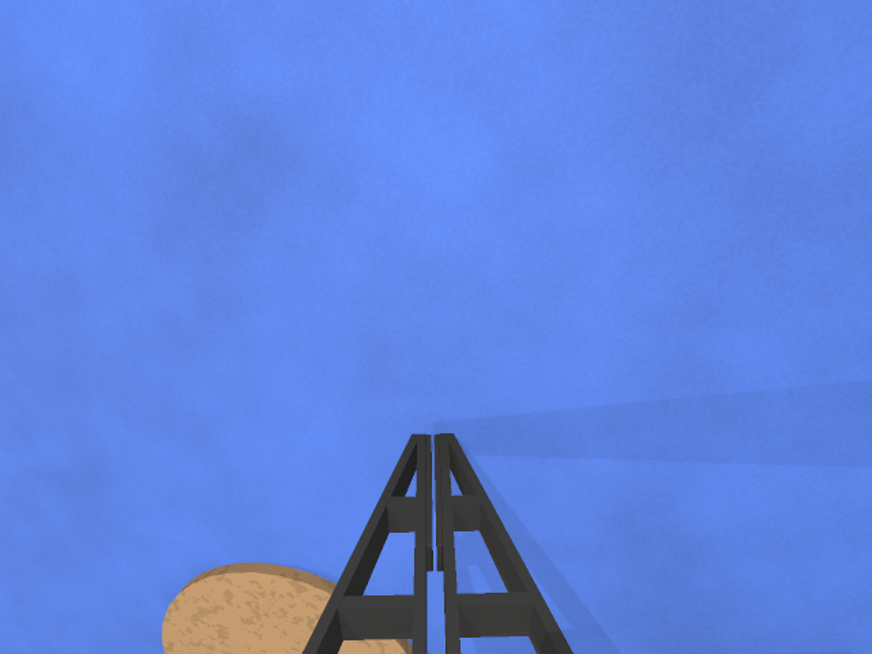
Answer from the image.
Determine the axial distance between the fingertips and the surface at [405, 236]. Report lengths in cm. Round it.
1cm.
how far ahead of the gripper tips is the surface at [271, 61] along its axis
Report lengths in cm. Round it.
It's 2cm.
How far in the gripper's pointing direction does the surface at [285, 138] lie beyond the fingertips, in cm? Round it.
2cm.
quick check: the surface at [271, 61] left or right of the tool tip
Left for the surface at [271, 61].
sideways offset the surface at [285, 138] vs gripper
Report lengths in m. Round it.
Just about 0.03m to the left.
